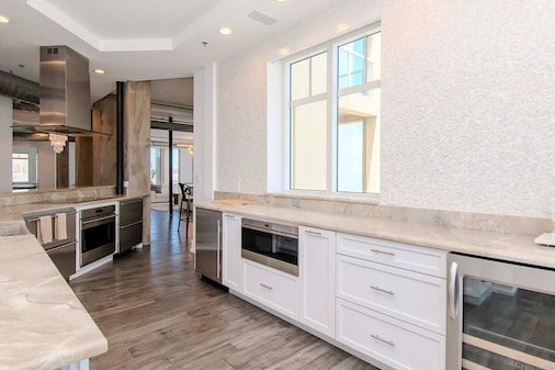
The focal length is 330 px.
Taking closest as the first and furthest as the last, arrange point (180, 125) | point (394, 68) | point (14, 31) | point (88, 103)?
point (394, 68)
point (14, 31)
point (88, 103)
point (180, 125)

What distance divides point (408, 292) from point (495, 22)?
1.74 m

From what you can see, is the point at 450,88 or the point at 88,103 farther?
the point at 88,103

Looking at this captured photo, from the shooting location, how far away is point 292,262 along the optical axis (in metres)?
2.70

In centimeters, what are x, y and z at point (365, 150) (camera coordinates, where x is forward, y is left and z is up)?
(306, -82, 32)

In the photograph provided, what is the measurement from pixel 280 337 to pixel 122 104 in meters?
4.56

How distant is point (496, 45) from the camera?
2034 mm

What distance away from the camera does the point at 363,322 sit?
219cm

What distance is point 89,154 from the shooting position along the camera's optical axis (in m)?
6.78

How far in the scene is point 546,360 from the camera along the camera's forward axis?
1.52 m

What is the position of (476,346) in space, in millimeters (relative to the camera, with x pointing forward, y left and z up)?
(1715, -1010, -817)

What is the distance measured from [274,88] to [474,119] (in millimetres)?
2209

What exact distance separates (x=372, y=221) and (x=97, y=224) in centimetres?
351

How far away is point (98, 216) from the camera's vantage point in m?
4.25

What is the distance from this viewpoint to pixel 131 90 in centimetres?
527

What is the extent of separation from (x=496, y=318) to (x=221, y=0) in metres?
3.23

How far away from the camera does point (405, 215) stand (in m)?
2.51

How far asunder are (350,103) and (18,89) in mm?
4970

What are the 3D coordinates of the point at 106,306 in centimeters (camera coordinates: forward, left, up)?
(307, 160, -114)

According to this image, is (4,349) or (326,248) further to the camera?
(326,248)

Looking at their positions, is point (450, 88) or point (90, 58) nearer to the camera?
point (450, 88)

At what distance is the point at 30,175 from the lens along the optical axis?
10856 millimetres

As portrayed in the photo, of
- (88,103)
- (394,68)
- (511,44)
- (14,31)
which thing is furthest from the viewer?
(88,103)
